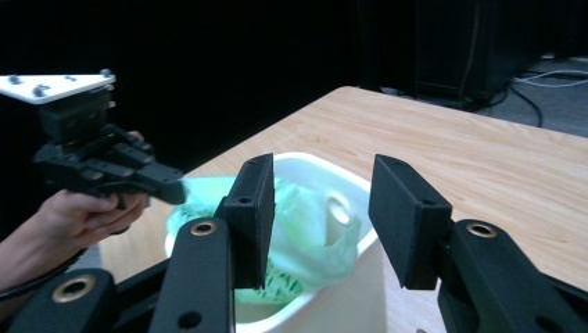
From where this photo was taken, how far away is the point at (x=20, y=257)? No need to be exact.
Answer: 30 centimetres
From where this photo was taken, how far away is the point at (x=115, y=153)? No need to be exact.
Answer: 27 centimetres
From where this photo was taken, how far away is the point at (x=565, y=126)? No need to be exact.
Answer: 129 centimetres
